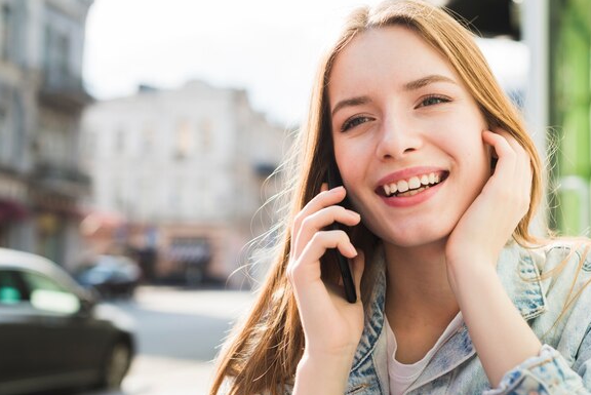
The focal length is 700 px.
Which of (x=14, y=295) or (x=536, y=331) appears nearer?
(x=536, y=331)

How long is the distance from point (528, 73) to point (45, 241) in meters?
29.7

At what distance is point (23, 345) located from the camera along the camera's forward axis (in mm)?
7450

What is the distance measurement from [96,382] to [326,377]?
8108 mm

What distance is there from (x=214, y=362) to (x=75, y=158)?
3139cm

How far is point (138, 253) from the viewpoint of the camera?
46554 millimetres

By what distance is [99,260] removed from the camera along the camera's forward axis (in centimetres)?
3181

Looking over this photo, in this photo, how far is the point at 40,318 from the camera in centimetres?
773

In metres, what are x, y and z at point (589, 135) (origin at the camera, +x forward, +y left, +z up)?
(3.59, -1.50, 0.31)

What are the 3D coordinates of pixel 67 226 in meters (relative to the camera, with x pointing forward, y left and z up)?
(31.55, 10.21, -1.28)

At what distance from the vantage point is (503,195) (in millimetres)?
1584

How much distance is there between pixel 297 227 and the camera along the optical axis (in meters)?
1.80

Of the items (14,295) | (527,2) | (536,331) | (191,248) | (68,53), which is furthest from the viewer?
(191,248)

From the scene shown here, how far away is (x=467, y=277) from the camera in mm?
1430

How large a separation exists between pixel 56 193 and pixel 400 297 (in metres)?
30.2

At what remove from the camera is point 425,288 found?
1.78 metres

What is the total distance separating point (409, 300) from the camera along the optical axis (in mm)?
1798

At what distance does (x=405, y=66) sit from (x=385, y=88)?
72mm

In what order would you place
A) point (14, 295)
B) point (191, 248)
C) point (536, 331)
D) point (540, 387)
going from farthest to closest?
point (191, 248) > point (14, 295) > point (536, 331) > point (540, 387)

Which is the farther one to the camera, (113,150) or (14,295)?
(113,150)

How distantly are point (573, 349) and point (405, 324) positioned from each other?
1.47 feet

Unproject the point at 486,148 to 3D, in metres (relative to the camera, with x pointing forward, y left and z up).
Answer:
(1.74, -0.47, 0.12)
